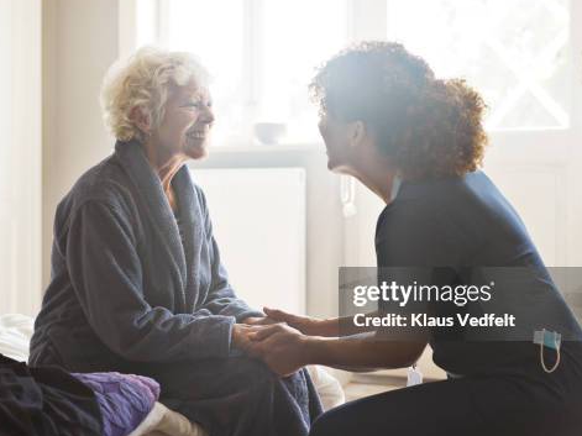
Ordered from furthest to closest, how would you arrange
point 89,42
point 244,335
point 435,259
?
1. point 89,42
2. point 244,335
3. point 435,259

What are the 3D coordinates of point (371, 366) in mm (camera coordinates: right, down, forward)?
(142, 263, 1531)

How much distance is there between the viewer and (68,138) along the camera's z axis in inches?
179

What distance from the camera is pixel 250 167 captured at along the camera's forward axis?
426cm

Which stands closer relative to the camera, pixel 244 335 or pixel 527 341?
pixel 527 341

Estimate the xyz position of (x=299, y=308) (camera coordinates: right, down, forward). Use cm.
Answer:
(4, 42, 401)

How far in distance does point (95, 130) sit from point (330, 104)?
3007 millimetres

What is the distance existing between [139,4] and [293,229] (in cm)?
143

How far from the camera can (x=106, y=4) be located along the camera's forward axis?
4.45m

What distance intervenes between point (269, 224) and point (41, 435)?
278cm

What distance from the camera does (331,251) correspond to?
13.3ft

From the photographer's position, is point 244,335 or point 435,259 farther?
point 244,335

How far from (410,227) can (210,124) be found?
2.78ft

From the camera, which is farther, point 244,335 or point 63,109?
point 63,109

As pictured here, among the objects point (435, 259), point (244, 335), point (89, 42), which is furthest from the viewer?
point (89, 42)

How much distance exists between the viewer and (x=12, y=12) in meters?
4.13

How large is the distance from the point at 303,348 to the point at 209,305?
0.50 meters

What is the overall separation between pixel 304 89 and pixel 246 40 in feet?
1.29

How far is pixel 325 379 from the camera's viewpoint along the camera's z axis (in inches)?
82.3

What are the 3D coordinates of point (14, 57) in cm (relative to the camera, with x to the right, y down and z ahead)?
(-134, -78, 415)

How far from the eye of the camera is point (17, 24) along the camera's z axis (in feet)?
13.6

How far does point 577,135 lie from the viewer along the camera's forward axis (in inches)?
142

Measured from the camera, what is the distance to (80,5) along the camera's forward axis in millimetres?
4513
